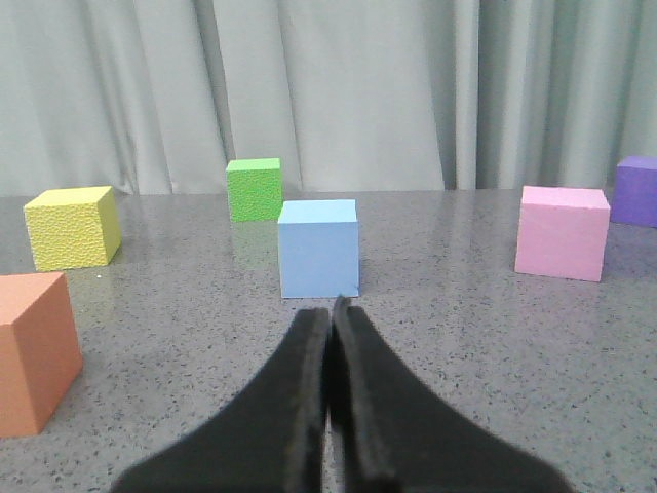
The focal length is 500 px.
Of the smooth blue block at (319,248) and point (400,46), the camera is closer to the smooth blue block at (319,248).
Of point (83,278) and point (375,372), the camera is closer to point (375,372).
The distance from point (568,58) to point (20,93) is 73cm.
From point (400,46) to the smooth blue block at (319,248) it is 38cm.
The estimated distance from point (134,200) to point (83,278) is 27cm.
Seen from the camera, point (134,200) lies at a depth of 70cm.
The range from the camera to point (8,204) is 70cm.
